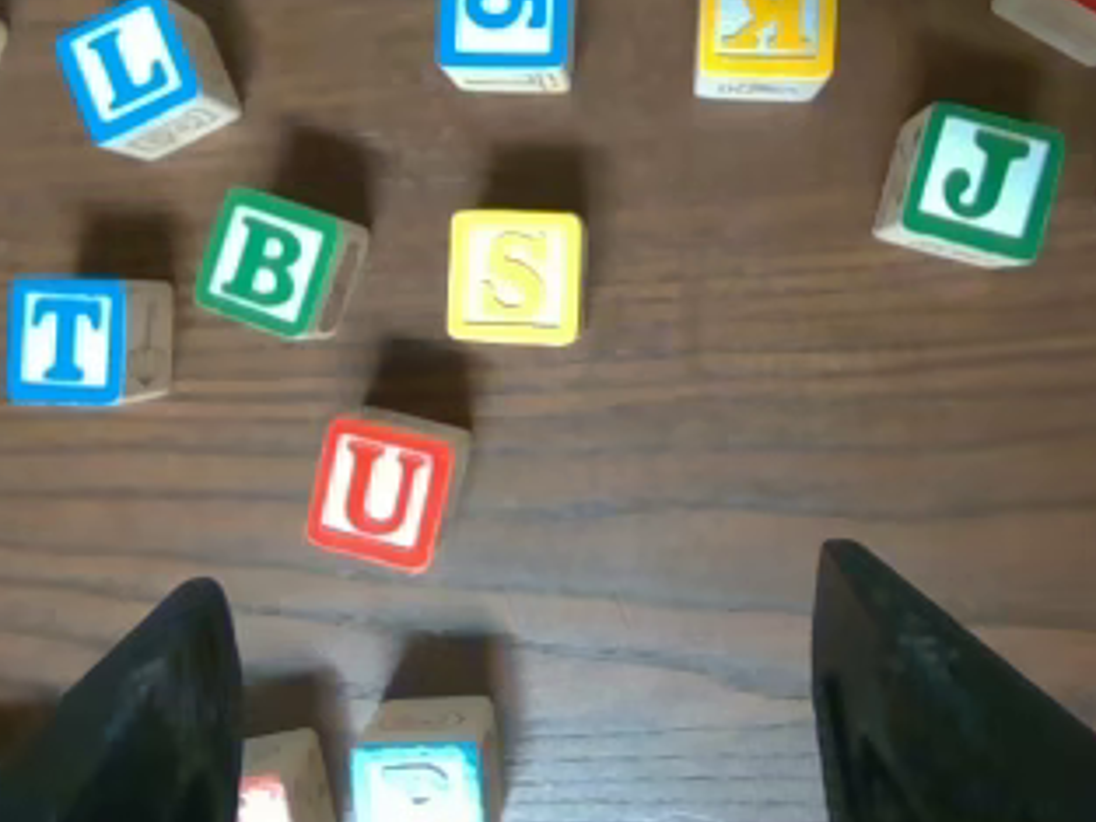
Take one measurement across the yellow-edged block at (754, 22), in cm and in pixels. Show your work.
Physical size ≈ 3.0 cm
Opposite edges: (698, 22), (835, 22)
Size in the image = 835 - 698 = 137 px
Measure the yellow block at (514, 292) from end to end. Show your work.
Physical size ≈ 3.0 cm
Opposite edges: (512, 340), (520, 211)
Size in the image = sqrt((520 - 512)^2 + (340 - 211)^2) = 129 px
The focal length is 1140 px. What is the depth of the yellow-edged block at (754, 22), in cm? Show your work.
Depth = focal length * physical size / size in the image = 1140 * 3.0 / 137 = 25.0 cm
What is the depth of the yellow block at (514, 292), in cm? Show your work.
Depth = focal length * physical size / size in the image = 1140 * 3.0 / 129 = 26.5 cm
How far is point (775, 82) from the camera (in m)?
0.260
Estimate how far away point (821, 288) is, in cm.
28.1
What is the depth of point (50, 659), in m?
0.303
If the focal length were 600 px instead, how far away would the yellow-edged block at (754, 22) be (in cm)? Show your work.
Depth = focal length * physical size / size in the image = 600 * 3.0 / 137 = 13.1 cm
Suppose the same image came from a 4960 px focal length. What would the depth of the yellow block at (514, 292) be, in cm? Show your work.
Depth = focal length * physical size / size in the image = 4960 * 3.0 / 129 = 115.3 cm
